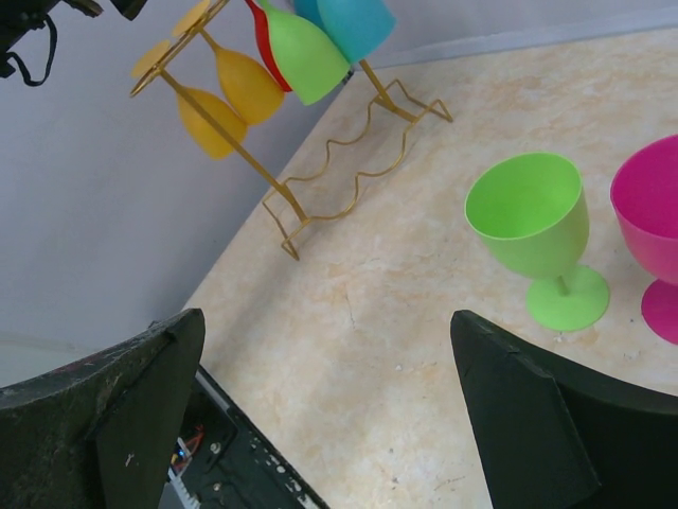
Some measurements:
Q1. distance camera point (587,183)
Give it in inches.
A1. 18.3in

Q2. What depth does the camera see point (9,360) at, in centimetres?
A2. 72.1cm

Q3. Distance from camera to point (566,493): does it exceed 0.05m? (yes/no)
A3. yes

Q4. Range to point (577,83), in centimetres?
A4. 55.4cm

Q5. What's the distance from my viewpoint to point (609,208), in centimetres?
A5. 43.4cm

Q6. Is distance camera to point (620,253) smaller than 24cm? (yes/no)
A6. no

